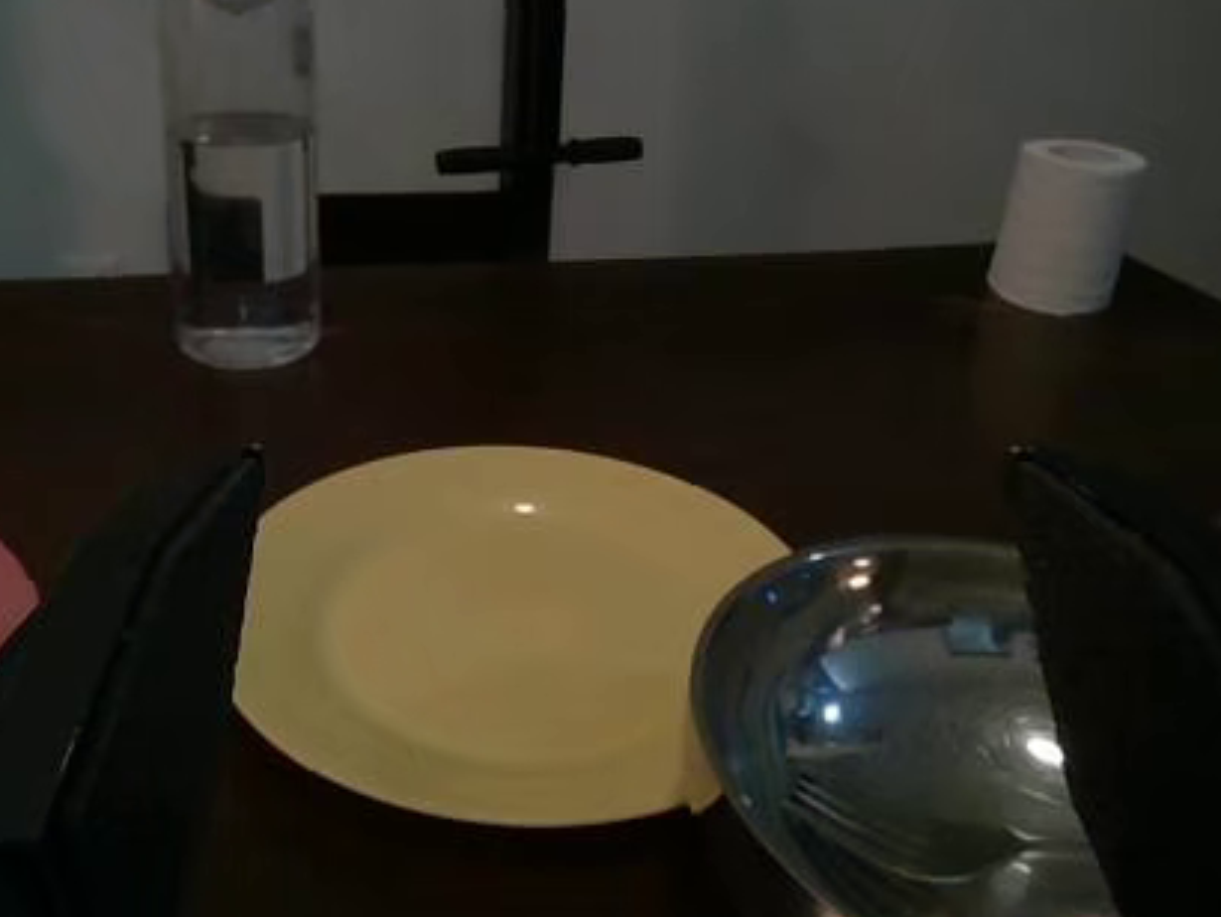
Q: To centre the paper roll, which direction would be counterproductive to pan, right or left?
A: Left
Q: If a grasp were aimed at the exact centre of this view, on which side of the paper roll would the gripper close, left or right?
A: Left
